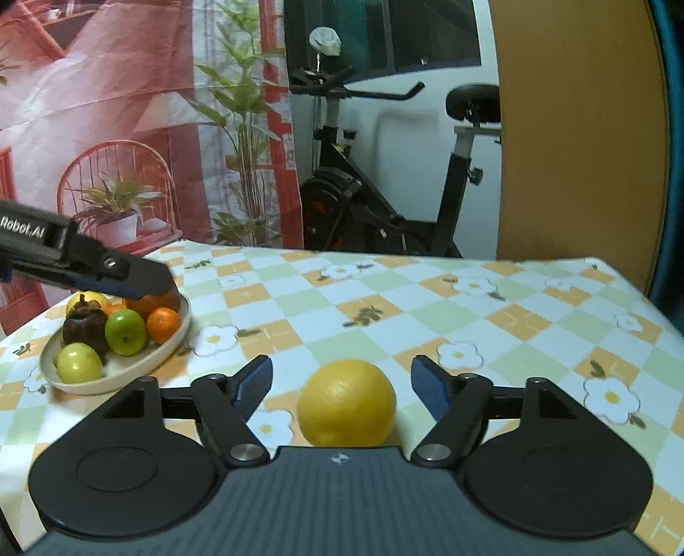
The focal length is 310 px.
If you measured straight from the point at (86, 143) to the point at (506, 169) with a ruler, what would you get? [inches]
The distance is about 42.0 in.
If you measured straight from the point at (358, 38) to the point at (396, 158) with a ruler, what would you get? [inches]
The distance is about 31.4 in.
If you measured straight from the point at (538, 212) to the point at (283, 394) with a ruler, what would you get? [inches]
The distance is about 19.5 in.
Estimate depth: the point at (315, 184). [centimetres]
128.0 cm, roughly.
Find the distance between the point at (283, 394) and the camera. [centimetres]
The point at (283, 394) sits about 22.4 cm away.
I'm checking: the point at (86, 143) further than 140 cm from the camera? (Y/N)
N
